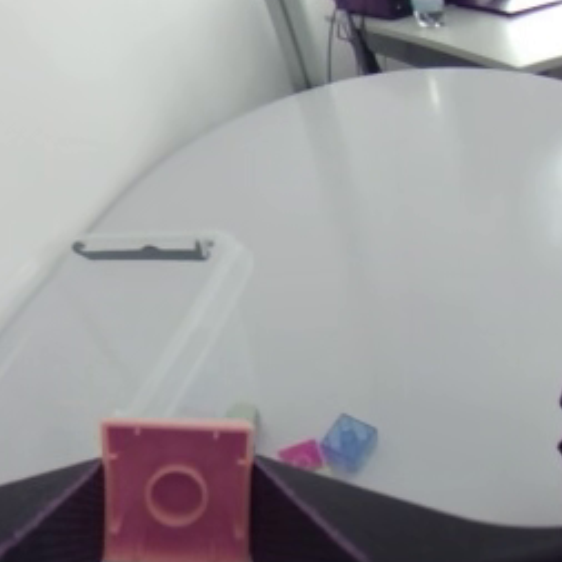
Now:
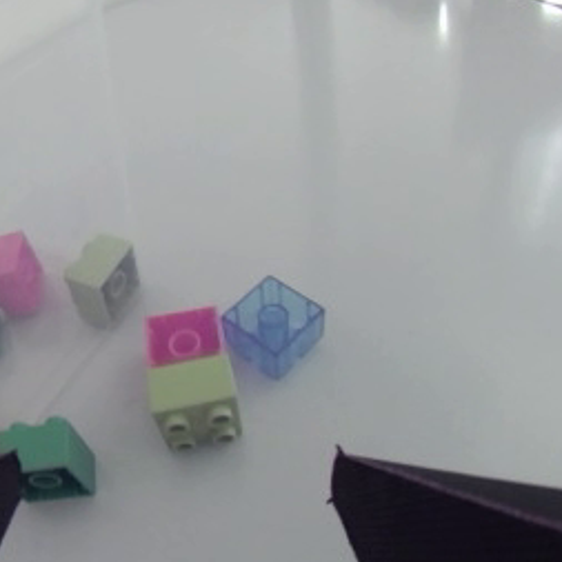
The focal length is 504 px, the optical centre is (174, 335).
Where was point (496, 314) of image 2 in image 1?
[482, 403]
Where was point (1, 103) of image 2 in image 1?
[207, 372]
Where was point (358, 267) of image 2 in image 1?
[394, 391]
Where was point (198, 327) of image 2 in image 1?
[308, 452]
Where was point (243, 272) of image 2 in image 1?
[325, 407]
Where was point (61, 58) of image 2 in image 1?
[225, 335]
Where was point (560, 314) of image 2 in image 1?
[525, 392]
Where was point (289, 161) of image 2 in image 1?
[339, 316]
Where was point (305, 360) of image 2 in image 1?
[370, 458]
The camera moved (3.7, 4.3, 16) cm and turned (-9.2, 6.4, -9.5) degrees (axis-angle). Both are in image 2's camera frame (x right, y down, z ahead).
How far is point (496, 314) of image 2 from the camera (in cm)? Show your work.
Same point in image 1: (482, 403)
Lens distortion: too large to triangulate
Depth by eye ≈ 20.7 cm
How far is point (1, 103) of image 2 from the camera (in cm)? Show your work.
Same point in image 1: (207, 372)
Lens distortion: too large to triangulate
Depth by eye ≈ 13.0 cm
